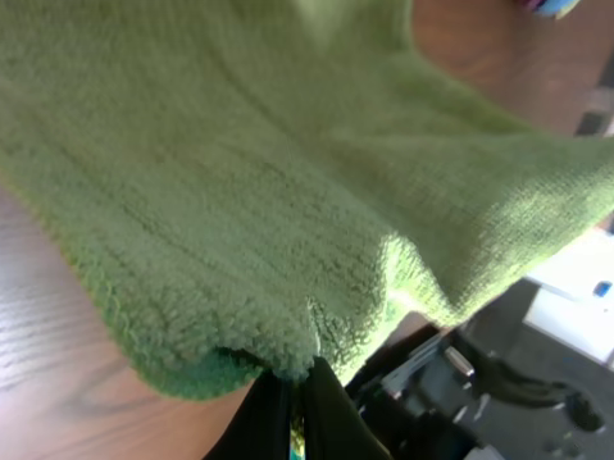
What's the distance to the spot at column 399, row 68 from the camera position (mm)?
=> 286
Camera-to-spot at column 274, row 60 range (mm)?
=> 245
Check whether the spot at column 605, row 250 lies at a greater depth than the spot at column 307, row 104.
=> Yes.
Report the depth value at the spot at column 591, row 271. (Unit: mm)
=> 3419
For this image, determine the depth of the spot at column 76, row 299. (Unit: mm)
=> 241
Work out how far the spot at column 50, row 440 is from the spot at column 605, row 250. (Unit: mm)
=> 4061
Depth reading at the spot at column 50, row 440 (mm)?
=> 271
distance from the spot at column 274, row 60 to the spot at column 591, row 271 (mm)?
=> 3944
